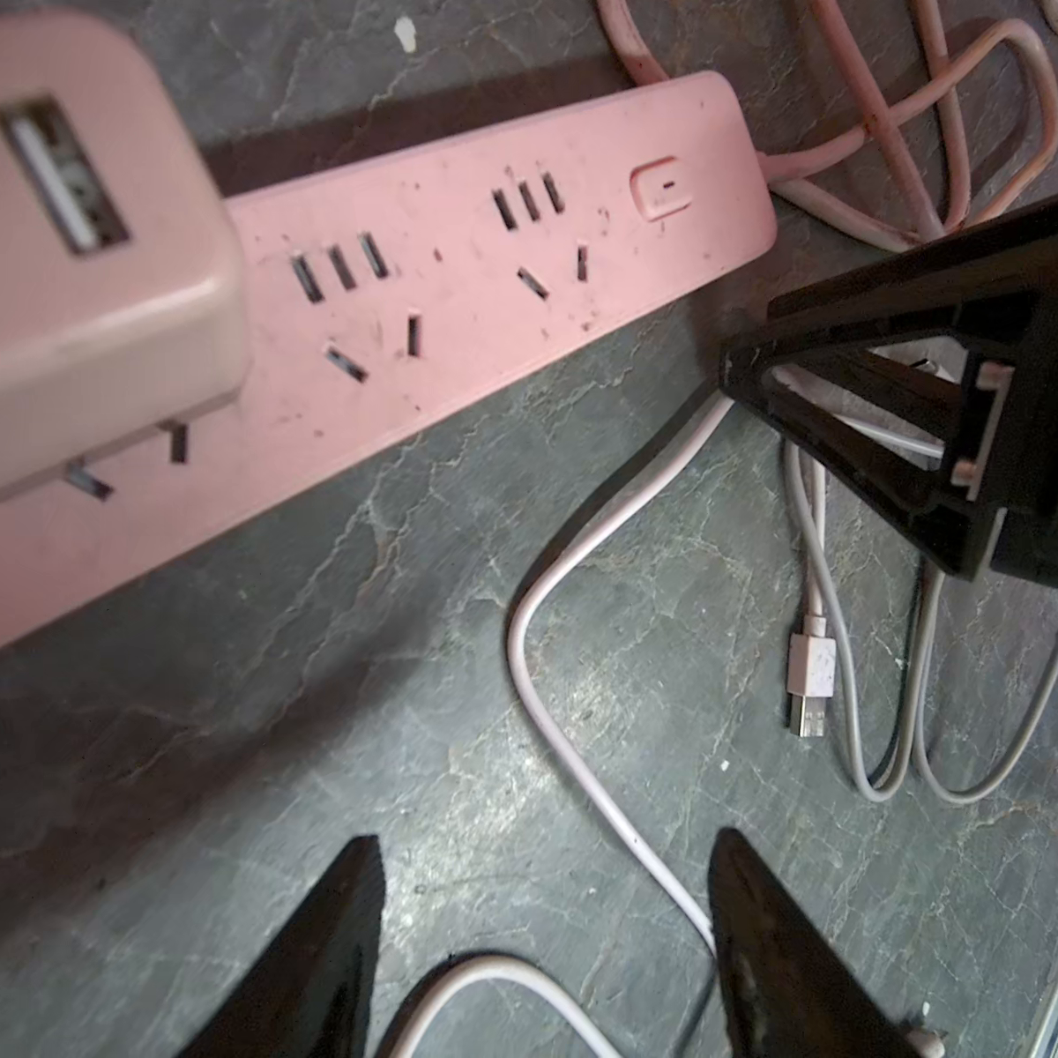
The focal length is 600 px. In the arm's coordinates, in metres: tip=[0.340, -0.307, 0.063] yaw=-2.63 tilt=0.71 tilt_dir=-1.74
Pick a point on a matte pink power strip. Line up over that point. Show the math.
Matte pink power strip: at (442, 262)
Going straight down, the gripper lands at: (442, 767)
Offset right in the image ≈ -0.011 m
Offset up in the image ≈ 0.098 m
Image right, in the arm's axes = (cos(yaw), sin(yaw)) = (cos(-2.63), sin(-2.63)) = (-0.872, -0.490)
Image up, in the arm's axes = (-sin(yaw), cos(yaw)) = (0.490, -0.872)
Move = offset right · image right + offset up · image up = -0.011 · (-0.872, -0.490) + 0.098 · (0.490, -0.872) = (0.058, -0.080) m
New position = tip + move = (0.340, -0.307) + (0.058, -0.080) = (0.398, -0.387) m
Distance to move = √(0.058² + (-0.080)²) = 0.099 m
Lined up before moving (within 0.02 m)? 0.099 ≥ 0.02, so no
